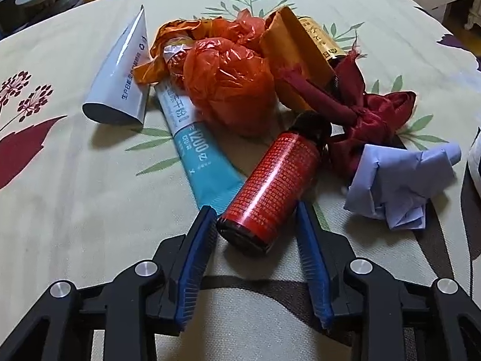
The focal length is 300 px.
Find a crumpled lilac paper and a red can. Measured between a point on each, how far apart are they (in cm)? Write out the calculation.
Crumpled lilac paper: pixel (400, 186), depth: about 10.7 cm
Red can: pixel (275, 186), depth: about 11.3 cm
Offset in the image plane: about 5.1 cm
Depth offset = 11.3 - 10.7 = 0.6 cm
Total distance = sqrt(offset in the image plane^2 + depth offset^2) = sqrt(5.1^2 + 0.6^2) = 5.1 cm
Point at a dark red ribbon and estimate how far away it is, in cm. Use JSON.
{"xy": [366, 119], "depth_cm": 13.3}
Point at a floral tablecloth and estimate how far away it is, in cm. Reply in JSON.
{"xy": [59, 201], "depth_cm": 13.4}
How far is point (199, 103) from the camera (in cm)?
14.0
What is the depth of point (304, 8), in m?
0.25
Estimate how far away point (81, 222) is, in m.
0.13
